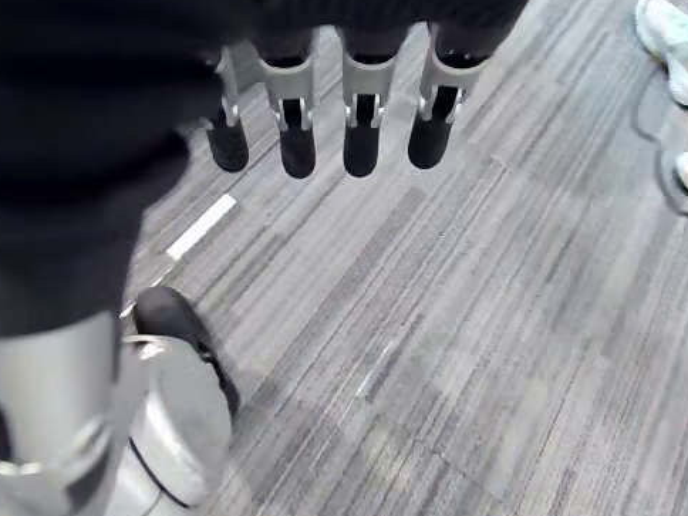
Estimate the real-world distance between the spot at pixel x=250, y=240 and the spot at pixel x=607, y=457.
57.7 cm
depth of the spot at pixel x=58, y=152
5.6 cm
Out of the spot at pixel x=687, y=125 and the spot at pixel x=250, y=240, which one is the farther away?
the spot at pixel x=687, y=125
